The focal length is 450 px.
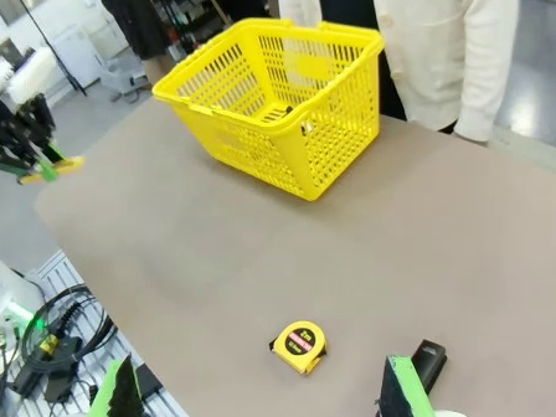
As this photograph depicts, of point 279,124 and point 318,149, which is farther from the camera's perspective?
point 318,149

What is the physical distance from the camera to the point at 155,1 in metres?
2.770

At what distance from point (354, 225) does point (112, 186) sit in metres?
0.571

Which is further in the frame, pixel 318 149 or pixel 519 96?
pixel 519 96

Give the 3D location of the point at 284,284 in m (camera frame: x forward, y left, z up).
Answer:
(0.629, -0.010, -0.107)

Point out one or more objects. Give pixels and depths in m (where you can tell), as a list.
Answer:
- black stapler (422,369)
- yellow tape measure (298,346): 0.530 m
- pen (288,109)

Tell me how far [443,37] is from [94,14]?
4276mm

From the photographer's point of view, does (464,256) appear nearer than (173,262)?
Yes

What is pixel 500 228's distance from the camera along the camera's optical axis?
568 mm

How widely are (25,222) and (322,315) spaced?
2.838 meters

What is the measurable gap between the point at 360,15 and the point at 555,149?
1400 mm

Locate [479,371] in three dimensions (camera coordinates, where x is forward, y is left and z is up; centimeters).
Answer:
(45.4, -23.2, -18.3)

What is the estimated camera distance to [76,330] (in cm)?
89.5

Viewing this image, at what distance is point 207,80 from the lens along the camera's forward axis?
83.5 cm

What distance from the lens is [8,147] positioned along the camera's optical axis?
0.499 m

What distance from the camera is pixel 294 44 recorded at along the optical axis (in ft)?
2.573

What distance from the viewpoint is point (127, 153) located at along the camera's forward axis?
1.033 meters

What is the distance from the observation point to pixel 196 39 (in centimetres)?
290.4
